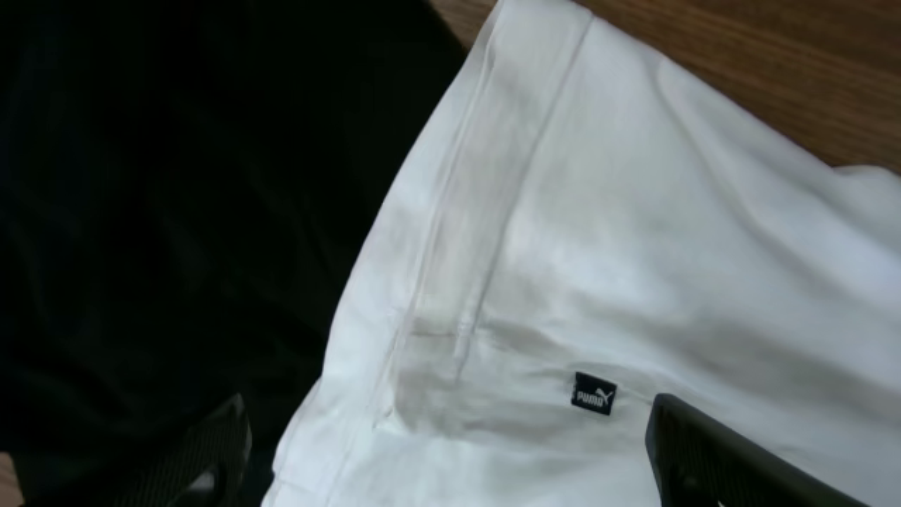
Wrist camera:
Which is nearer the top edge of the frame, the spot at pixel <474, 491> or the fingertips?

The fingertips

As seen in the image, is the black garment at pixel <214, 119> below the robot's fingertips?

No

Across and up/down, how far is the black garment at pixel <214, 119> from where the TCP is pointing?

Left: 81 mm, up: 45 mm

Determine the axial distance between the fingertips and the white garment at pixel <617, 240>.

91 mm

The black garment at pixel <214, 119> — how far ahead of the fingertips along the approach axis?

90 mm

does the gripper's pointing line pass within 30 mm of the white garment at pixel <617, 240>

No

